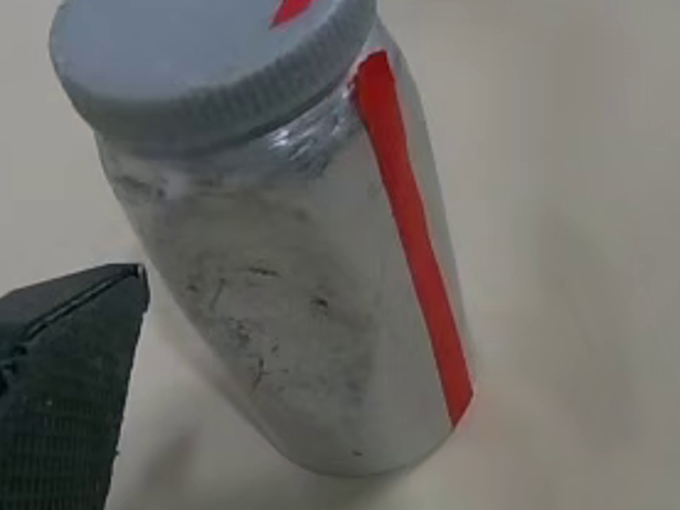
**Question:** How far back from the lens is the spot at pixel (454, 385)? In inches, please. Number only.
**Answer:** 7.4

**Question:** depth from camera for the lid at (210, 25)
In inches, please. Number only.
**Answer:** 5.2

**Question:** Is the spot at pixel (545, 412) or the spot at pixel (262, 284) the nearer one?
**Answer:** spot at pixel (262, 284)

